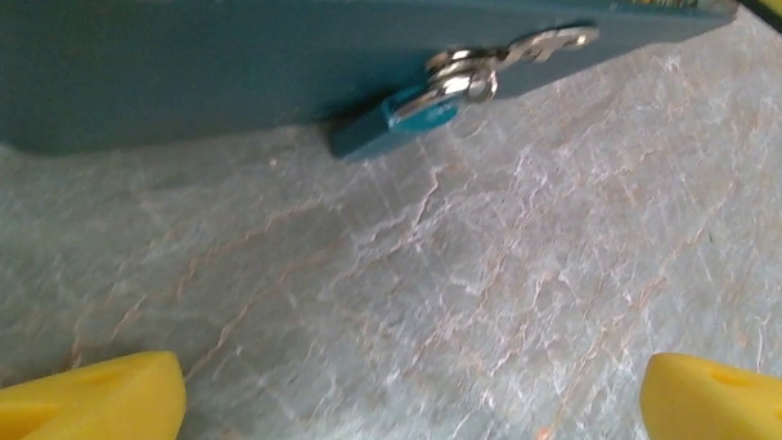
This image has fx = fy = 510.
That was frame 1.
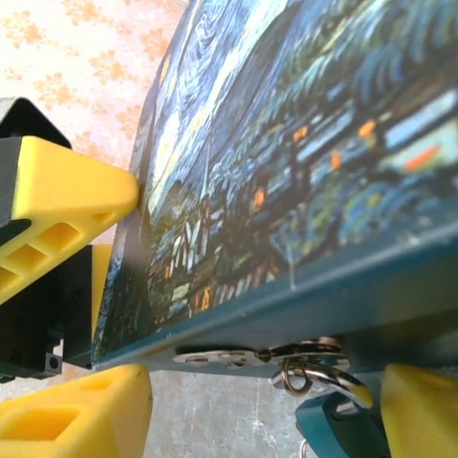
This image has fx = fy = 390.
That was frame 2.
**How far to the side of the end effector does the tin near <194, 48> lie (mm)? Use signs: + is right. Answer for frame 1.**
-26

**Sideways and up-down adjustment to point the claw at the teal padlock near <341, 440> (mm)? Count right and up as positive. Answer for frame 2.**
(+20, -20)

